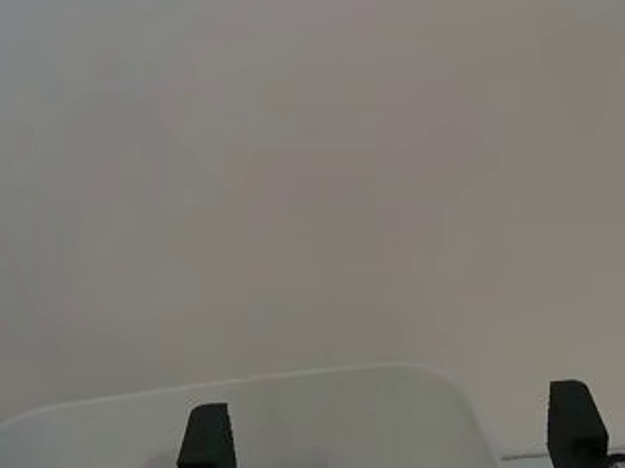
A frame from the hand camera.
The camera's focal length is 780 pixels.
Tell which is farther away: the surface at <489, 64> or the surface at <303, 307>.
surface at <303, 307>
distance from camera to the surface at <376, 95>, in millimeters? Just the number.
343
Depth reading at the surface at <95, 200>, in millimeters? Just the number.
366
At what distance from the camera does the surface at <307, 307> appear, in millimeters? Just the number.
393
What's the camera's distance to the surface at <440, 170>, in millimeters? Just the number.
360
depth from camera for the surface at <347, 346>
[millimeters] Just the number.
405
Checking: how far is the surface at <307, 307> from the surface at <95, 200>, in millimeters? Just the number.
113
